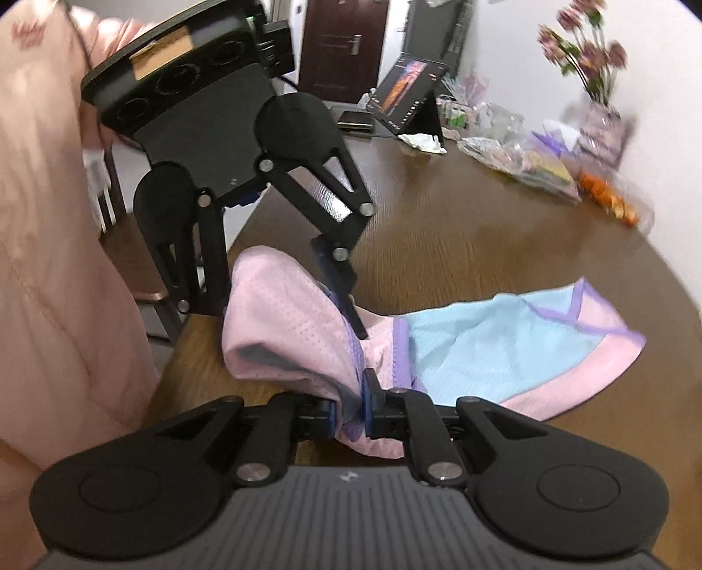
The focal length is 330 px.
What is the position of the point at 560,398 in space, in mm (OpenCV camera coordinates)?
(151, 74, 196)

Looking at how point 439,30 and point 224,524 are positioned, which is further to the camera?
point 439,30

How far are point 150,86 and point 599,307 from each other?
1.331 feet

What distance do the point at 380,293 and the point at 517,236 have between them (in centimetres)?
23.3

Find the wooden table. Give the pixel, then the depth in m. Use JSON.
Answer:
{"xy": [483, 228], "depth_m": 0.377}

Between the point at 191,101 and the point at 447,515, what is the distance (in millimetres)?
166

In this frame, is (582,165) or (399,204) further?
(582,165)

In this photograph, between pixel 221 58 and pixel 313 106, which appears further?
pixel 313 106

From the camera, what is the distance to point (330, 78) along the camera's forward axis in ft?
11.023

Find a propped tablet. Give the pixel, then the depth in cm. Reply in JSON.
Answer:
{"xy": [408, 92], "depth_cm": 60.8}

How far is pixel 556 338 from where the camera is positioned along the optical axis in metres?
0.241

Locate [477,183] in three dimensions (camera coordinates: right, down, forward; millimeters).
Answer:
(207, -189, 493)

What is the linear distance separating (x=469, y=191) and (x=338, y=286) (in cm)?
38.2

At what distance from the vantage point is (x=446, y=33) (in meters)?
2.187

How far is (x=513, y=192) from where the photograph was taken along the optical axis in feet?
1.641

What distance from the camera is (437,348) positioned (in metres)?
0.219

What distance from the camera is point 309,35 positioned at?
300.8cm

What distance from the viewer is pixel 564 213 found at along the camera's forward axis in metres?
0.485

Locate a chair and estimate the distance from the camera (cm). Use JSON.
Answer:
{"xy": [136, 259], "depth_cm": 65.0}

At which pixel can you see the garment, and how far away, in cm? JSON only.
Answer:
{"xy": [505, 347], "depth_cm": 23.0}

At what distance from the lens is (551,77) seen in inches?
37.19
